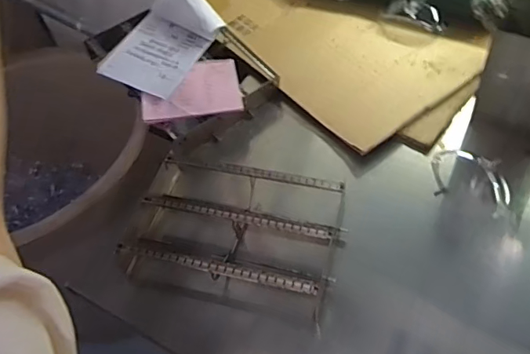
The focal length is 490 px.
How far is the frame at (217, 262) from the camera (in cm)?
76.7
